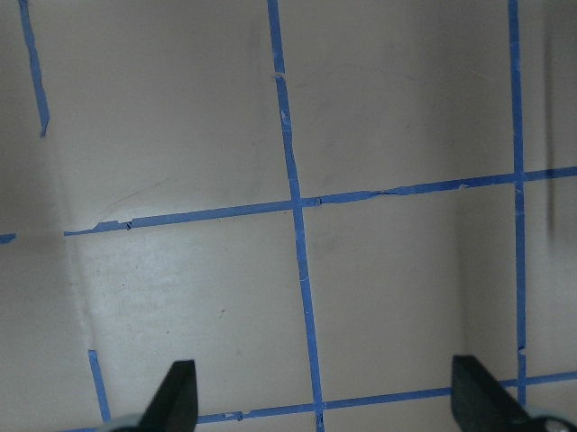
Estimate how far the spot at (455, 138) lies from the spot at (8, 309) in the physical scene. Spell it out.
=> twenty inches
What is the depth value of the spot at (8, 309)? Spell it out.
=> eighteen inches
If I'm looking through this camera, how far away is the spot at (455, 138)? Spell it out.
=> seventeen inches
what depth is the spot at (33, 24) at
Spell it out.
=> sixteen inches
